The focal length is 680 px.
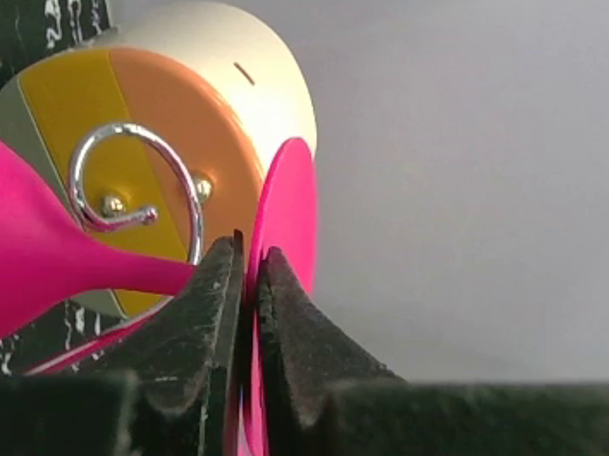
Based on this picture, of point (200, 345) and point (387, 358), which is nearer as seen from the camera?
point (200, 345)

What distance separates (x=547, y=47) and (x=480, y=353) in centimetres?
30.9

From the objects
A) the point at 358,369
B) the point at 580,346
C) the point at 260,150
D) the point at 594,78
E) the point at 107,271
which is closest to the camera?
the point at 358,369

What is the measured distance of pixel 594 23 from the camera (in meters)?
0.620

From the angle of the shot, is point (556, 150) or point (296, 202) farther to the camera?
point (556, 150)

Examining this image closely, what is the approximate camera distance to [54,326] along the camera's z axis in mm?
617

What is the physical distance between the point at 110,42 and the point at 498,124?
1.260ft

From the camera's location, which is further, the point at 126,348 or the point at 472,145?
the point at 472,145

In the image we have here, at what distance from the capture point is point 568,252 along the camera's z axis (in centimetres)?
66.0

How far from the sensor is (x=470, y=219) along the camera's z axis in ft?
2.263

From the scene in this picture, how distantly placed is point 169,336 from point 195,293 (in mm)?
18

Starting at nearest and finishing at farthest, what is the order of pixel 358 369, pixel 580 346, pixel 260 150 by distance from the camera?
pixel 358 369 → pixel 260 150 → pixel 580 346

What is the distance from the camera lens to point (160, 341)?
0.089 meters

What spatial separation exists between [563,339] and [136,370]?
0.659 metres

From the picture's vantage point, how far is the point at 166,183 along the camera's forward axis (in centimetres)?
48.4

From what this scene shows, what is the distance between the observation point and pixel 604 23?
61.7cm

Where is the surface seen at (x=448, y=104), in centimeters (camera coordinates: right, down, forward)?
(14.4, -12.5, 68.1)

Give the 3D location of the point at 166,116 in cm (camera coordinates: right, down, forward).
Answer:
(-9.6, -7.8, 46.0)

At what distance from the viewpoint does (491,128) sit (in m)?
0.669

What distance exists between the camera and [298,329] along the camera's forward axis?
0.310 ft

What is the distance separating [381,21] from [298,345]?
653mm

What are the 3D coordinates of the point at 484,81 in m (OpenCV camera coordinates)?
(0.176, -0.144, 0.664)

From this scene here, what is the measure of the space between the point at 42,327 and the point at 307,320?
0.562m
